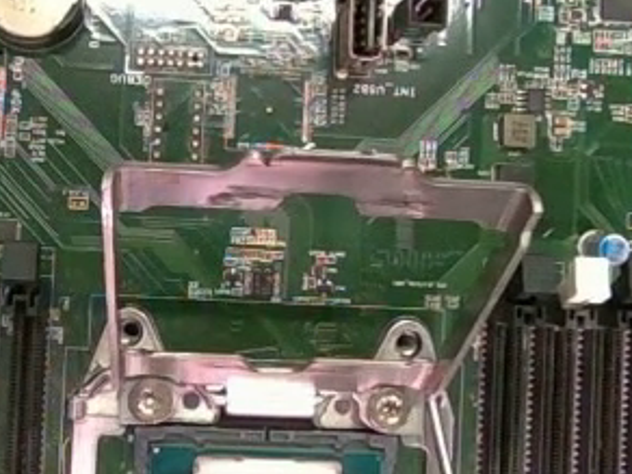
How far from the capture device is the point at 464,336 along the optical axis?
17.9 centimetres

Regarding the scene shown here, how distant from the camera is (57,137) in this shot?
0.167 metres

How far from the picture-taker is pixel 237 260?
173mm

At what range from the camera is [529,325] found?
6.99 inches

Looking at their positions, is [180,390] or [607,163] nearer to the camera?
[180,390]

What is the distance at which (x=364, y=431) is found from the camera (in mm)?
172

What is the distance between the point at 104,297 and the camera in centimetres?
16.8

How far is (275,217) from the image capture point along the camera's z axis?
17.4 cm

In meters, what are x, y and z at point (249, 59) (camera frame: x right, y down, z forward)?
(-0.014, -0.036, 0.175)

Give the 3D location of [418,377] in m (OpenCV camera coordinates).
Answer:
(0.020, 0.028, 0.174)

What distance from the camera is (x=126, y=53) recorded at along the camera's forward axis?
170 mm

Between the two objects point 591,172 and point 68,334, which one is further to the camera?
point 591,172

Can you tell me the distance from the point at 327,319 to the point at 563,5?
0.083 m

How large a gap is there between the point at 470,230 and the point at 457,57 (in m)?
0.036

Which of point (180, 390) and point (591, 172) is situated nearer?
point (180, 390)

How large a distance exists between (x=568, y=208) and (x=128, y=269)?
0.301 ft

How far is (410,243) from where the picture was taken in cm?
17.9

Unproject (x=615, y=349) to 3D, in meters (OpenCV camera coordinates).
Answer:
(0.060, 0.023, 0.180)

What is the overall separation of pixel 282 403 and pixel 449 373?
0.035m

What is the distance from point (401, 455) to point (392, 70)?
3.08 inches

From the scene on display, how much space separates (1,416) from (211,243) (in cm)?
5.4
